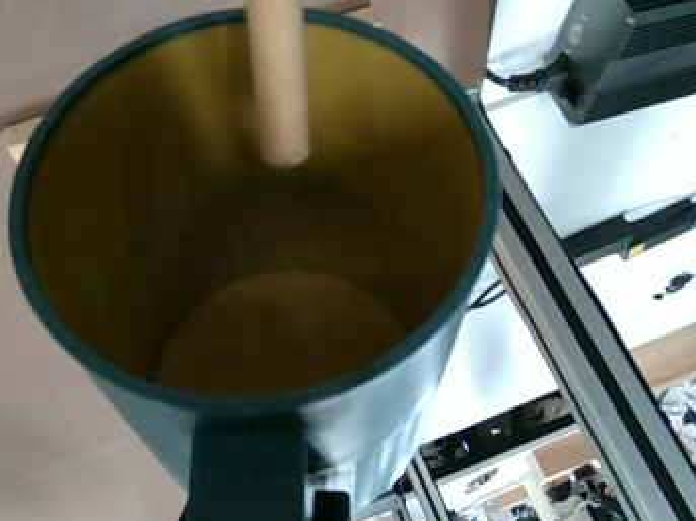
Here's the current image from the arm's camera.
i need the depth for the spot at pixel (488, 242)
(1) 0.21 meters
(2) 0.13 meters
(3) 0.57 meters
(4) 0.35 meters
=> 2
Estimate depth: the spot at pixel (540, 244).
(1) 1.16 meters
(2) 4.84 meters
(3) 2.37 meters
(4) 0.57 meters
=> 4
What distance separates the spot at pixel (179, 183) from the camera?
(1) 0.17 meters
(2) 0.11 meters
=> 1
